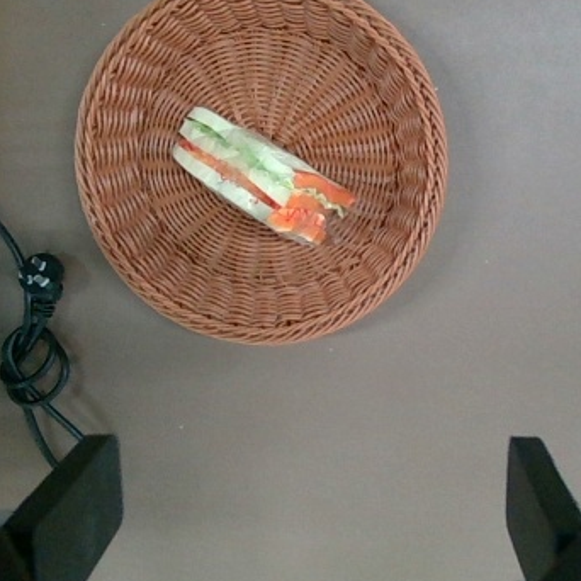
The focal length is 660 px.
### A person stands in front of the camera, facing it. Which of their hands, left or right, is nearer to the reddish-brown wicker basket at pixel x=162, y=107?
right

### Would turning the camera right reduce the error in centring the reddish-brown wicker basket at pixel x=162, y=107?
no

